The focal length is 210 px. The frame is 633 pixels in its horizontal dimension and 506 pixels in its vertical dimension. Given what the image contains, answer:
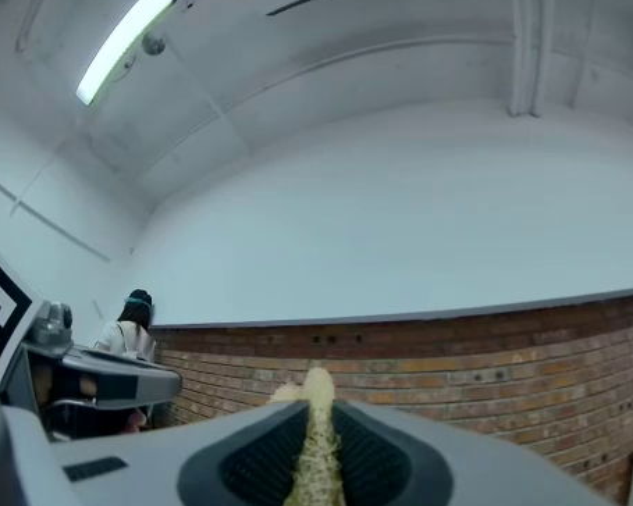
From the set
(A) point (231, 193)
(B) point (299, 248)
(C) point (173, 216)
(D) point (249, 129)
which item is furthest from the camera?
(C) point (173, 216)

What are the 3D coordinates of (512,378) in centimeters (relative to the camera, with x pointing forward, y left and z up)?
(48.2, -70.0, -40.9)

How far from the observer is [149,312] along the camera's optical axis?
1247mm

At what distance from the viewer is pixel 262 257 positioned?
1060mm

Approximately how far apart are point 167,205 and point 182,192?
0.866 feet

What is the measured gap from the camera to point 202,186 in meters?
1.98

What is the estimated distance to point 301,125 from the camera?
5.601 ft

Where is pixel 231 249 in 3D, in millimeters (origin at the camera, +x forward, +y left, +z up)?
(1202, 497, 30)

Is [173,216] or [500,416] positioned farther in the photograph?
[173,216]

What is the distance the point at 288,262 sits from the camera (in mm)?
974

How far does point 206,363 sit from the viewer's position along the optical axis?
1000mm

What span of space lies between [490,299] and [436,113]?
4.568 ft

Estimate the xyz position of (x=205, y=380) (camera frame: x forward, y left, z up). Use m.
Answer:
(0.944, 0.628, -0.676)

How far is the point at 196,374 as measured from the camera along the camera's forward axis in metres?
0.98

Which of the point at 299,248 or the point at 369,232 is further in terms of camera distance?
the point at 299,248

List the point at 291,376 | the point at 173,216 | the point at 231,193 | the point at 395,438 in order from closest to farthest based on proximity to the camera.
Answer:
the point at 395,438 → the point at 291,376 → the point at 231,193 → the point at 173,216

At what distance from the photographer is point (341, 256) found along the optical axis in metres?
0.88

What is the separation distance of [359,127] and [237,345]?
1650 millimetres

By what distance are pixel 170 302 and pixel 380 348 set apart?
1.30 metres

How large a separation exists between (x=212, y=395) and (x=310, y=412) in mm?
1152

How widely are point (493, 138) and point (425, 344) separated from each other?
125.2 cm

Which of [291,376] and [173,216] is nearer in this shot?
[291,376]

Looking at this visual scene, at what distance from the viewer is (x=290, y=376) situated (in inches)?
31.57
